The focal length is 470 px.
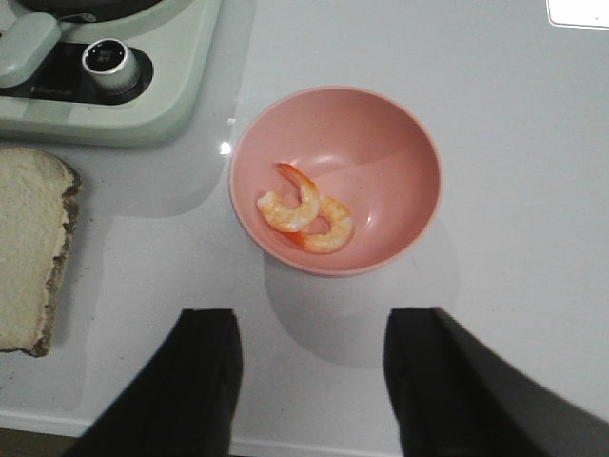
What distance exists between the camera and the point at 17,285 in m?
0.300

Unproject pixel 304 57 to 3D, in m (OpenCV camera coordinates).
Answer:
(0.003, -0.139, 0.410)

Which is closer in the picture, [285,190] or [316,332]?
[316,332]

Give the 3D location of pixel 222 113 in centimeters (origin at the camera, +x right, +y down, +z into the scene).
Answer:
(-6.6, -8.6, 39.0)

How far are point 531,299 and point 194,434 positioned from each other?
11.95 inches

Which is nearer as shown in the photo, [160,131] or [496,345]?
[496,345]

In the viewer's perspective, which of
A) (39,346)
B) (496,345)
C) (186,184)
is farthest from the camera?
(186,184)

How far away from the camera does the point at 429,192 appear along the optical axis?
30.2 centimetres

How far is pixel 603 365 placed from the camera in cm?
30.4

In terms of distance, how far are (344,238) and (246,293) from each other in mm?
80

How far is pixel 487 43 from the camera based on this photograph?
0.408 meters

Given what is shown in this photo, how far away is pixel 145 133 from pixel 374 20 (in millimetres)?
231

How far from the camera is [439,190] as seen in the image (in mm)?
291

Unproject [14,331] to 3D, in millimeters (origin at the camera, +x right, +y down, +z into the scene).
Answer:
(-174, 69, 287)

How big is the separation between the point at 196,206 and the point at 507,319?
236 mm

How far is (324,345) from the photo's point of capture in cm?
31.6

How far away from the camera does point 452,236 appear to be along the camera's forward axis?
0.341 m

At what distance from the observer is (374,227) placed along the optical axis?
331mm

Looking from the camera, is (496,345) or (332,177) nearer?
(496,345)

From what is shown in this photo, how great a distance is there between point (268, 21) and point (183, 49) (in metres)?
0.116

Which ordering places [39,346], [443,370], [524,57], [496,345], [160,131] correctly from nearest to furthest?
[443,370] < [39,346] < [496,345] < [160,131] < [524,57]

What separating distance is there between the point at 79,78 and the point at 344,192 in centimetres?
20.4

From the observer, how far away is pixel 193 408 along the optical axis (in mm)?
79
